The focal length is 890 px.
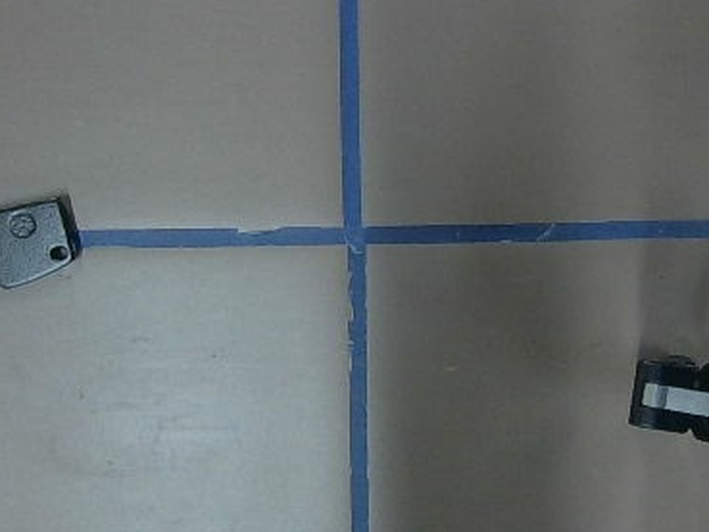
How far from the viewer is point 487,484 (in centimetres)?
49.2

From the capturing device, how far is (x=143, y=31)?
1.549 feet

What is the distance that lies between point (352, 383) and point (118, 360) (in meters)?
0.129

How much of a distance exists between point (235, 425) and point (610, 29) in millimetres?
292

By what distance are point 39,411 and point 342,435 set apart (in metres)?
0.167

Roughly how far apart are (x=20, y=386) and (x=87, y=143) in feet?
0.454

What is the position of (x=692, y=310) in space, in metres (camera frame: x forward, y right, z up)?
(0.485, 0.184, -0.024)

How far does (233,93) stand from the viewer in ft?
1.558

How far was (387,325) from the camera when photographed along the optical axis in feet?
1.591

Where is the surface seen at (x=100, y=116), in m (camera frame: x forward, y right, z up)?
(0.476, -0.134, 0.079)

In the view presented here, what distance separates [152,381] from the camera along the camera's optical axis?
48.7 centimetres

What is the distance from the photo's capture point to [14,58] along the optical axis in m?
0.473

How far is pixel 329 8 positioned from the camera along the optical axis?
47.2 centimetres

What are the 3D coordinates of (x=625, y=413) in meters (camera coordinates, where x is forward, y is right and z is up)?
(0.490, 0.150, -0.082)

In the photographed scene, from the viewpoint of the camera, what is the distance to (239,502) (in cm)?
49.2

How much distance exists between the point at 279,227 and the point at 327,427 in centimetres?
11.3

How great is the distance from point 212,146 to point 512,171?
0.527ft

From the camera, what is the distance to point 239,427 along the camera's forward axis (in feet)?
1.604
